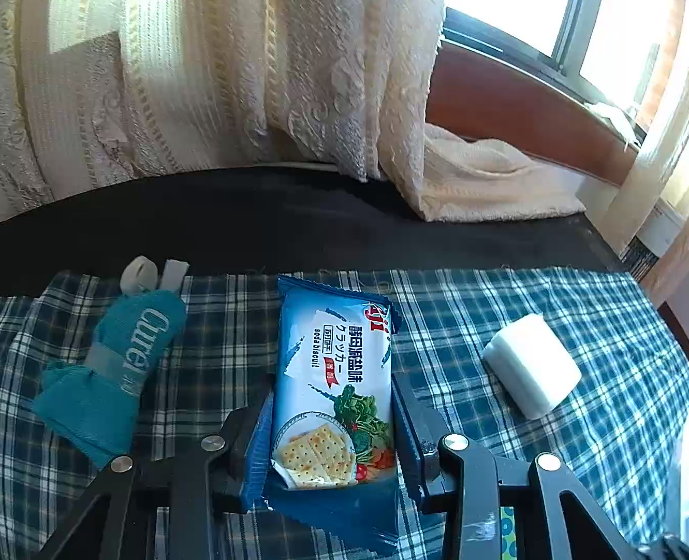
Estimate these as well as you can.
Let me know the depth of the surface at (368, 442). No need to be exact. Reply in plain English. Measured from the camera, the surface at (368, 442) is 10 centimetres away.
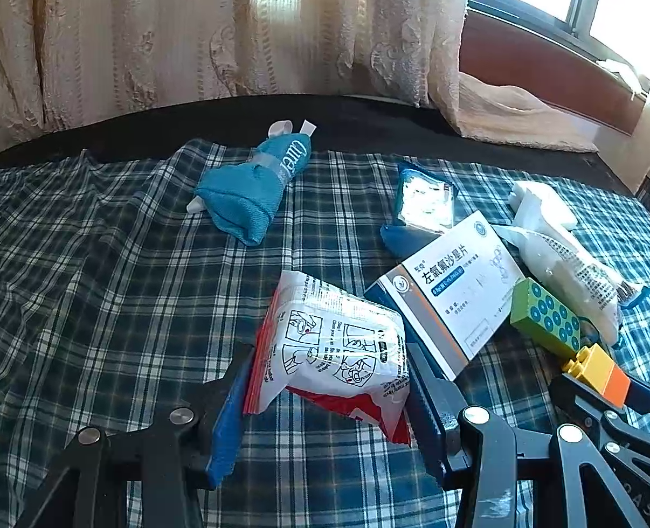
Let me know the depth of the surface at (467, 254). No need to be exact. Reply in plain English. Measured from the camera, the surface at (467, 254) is 18 centimetres away.
